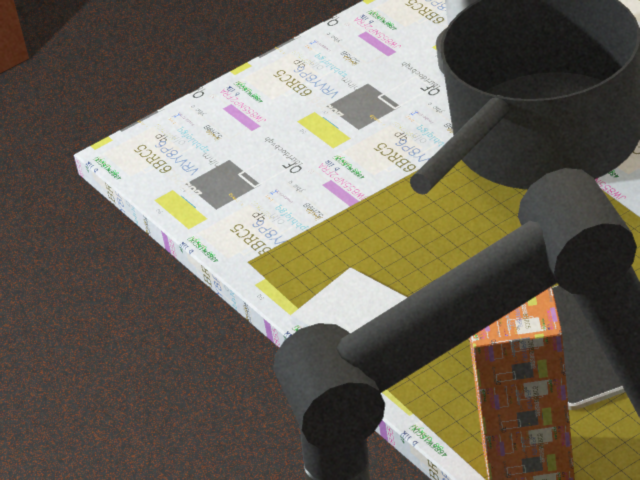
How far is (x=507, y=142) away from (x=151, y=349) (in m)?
1.121

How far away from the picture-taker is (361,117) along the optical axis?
2.432m

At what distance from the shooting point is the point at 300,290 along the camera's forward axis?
7.331 feet

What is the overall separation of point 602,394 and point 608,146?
324 millimetres

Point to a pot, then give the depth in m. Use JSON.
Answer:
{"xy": [538, 68], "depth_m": 2.438}

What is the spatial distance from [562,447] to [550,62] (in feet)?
1.984

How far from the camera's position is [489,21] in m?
2.386

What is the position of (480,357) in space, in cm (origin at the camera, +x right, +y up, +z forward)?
(13.1, -9.6, 187.8)

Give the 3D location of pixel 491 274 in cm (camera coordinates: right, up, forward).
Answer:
(11.5, -2.3, 153.8)

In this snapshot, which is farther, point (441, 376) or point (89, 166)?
point (89, 166)

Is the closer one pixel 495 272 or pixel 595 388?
pixel 495 272

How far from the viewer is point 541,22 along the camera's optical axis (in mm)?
2401

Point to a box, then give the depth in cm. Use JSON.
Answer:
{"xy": [524, 394], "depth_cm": 190.8}

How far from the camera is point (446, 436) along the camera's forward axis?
2.058 metres

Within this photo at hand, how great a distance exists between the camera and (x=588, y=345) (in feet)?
6.927

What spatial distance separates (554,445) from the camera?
76.73 inches

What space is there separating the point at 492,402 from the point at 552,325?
87mm

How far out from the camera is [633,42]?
2325 millimetres

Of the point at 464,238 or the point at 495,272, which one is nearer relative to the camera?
the point at 495,272
